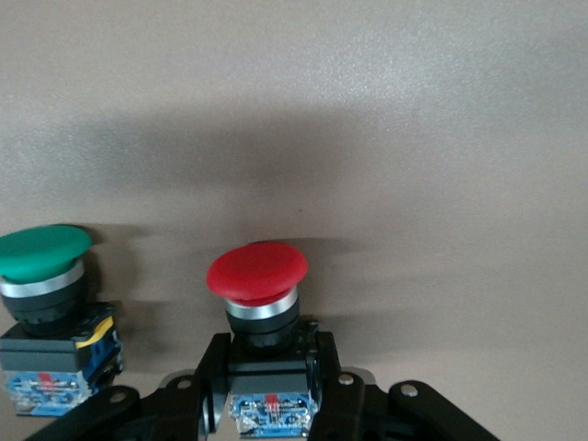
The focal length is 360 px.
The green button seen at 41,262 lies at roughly 13.6 centimeters from the camera.
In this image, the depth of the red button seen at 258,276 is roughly 13.6 centimeters.
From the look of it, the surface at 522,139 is 14.2 centimeters from the camera.
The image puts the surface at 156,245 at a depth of 16.1 centimeters.
